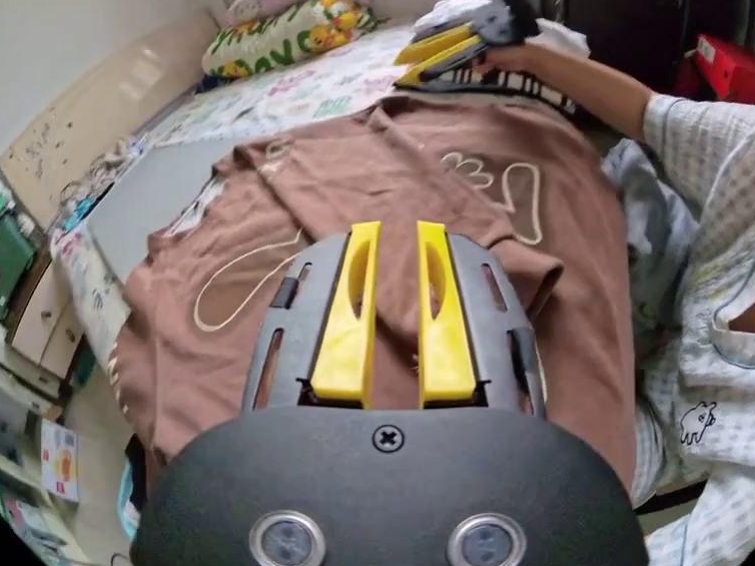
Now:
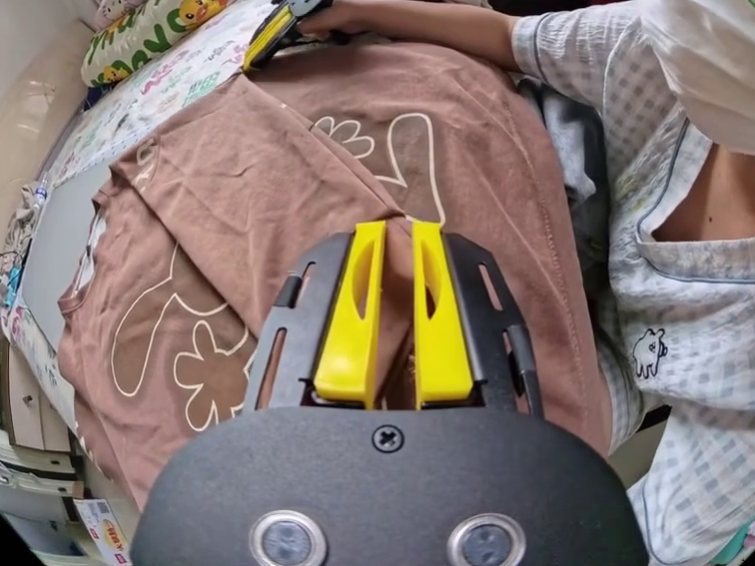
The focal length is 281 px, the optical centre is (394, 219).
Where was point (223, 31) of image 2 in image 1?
[350, 63]
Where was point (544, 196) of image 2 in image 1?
[611, 242]
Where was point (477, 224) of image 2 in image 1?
[565, 246]
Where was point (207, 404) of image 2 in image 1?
hidden
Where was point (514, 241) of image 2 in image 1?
[590, 262]
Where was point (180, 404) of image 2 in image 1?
hidden
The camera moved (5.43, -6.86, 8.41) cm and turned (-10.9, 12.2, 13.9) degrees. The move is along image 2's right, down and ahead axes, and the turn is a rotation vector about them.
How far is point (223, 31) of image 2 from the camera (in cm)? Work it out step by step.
Same point in image 1: (350, 63)
Lens distortion: too large to triangulate
Depth ≈ 74.3 cm
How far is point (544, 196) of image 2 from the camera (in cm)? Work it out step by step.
Same point in image 1: (611, 242)
Lens distortion: too large to triangulate
Depth ≈ 25.3 cm
